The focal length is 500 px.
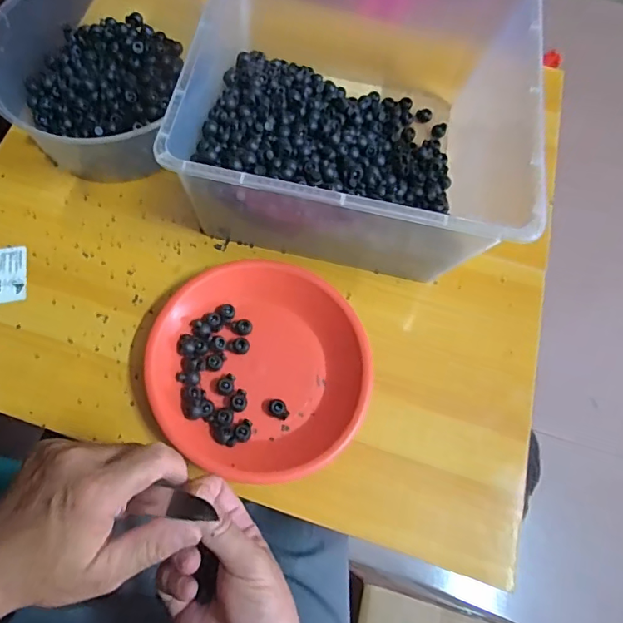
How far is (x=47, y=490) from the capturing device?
0.915 ft

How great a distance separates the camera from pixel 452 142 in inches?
22.73

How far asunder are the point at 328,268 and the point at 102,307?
0.23 meters

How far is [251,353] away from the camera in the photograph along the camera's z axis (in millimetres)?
464

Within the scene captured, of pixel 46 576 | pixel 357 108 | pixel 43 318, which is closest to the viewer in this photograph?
pixel 46 576

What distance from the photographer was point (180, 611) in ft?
1.10

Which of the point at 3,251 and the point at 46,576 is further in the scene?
the point at 3,251

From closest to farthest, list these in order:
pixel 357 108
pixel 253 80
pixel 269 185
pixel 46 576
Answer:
pixel 46 576 < pixel 269 185 < pixel 253 80 < pixel 357 108

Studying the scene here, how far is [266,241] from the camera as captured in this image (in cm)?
50.5

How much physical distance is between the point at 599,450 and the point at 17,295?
0.97 meters

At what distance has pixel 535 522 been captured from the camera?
949 millimetres

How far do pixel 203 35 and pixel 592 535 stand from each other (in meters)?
0.97

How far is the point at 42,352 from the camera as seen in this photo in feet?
1.42

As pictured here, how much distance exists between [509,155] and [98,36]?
441 mm

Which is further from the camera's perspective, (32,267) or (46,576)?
(32,267)

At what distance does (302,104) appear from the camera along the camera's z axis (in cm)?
51.3

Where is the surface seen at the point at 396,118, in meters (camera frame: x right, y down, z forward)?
(0.091, -0.219, 0.568)

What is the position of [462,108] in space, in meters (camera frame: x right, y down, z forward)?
(0.165, -0.229, 0.577)

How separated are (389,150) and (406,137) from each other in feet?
0.14

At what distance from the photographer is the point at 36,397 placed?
0.42 m

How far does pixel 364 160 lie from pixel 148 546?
1.292 feet

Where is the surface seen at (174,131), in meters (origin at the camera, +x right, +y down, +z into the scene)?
(-0.112, -0.146, 0.382)

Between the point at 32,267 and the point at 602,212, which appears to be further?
the point at 602,212
